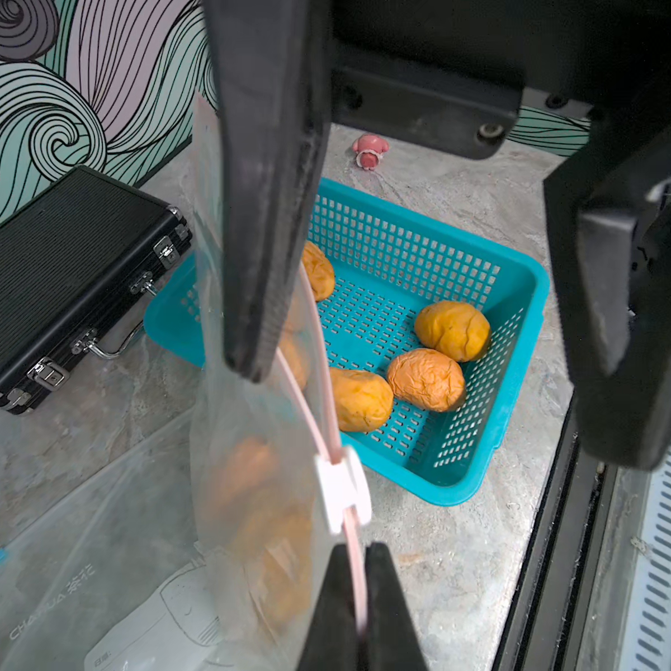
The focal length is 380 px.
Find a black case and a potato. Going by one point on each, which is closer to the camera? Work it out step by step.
Black case: at (2, 315), depth ≈ 43.9 cm
Potato: at (427, 383), depth ≈ 38.9 cm
Comparison: 38.9 < 43.9
Answer: potato
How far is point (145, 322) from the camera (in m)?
0.38
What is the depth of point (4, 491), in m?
0.41
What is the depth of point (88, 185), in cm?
54.1
